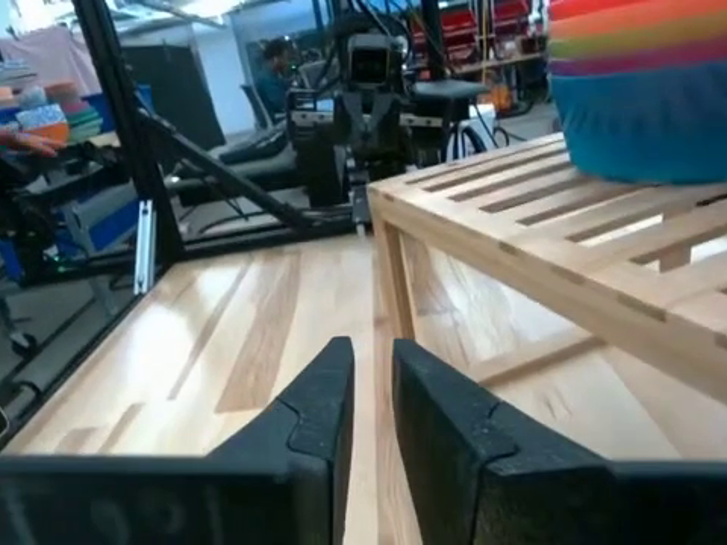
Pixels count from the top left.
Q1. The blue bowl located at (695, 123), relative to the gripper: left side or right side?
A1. right

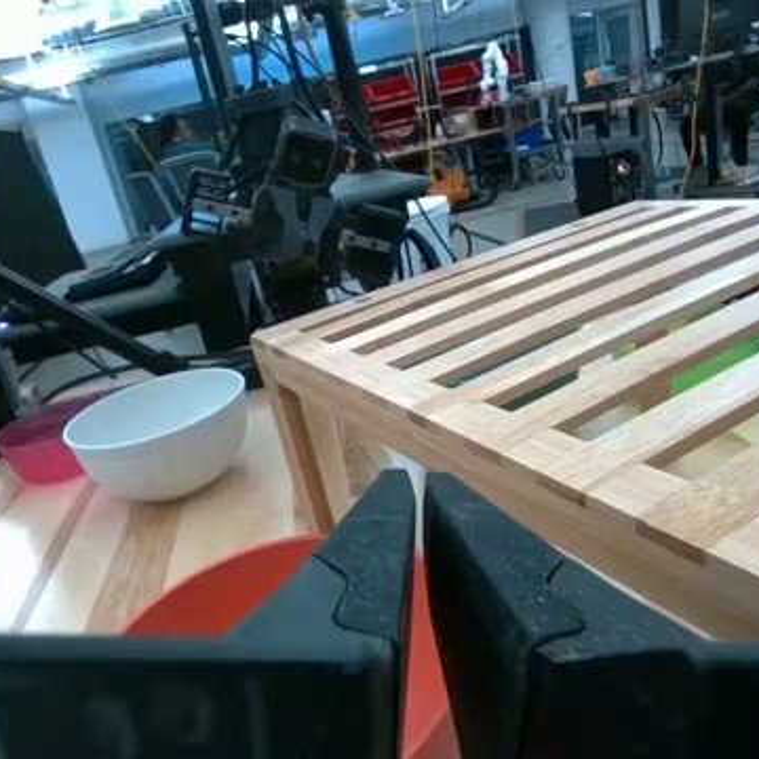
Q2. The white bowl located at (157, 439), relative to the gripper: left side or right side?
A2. left

